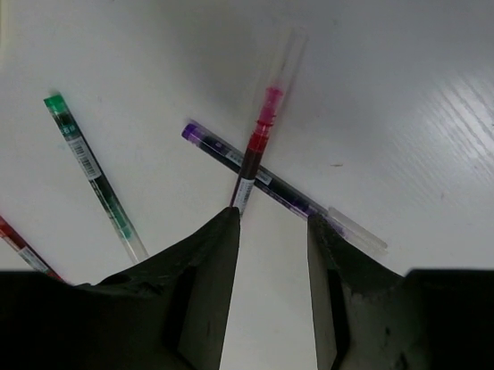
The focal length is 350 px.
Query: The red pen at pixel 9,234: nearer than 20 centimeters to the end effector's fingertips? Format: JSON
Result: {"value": false}
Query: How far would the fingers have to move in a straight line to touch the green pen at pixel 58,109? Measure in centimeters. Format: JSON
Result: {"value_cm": 16.8}
